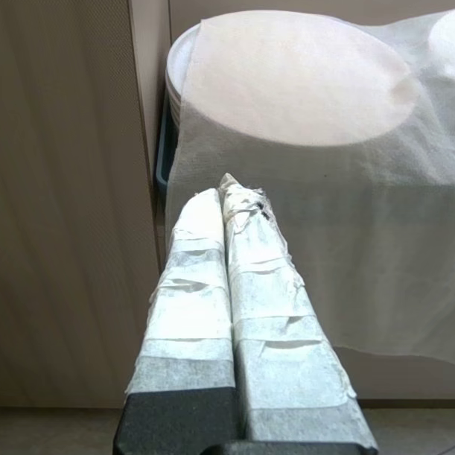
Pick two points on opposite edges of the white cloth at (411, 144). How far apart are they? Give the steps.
Real size ≈ 36.4 cm
Endpoints: (411, 18), (411, 355)
Size in pixels = 355 - 18 = 337 px
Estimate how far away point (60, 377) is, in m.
0.615
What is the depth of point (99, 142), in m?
0.352
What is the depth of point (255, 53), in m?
0.472
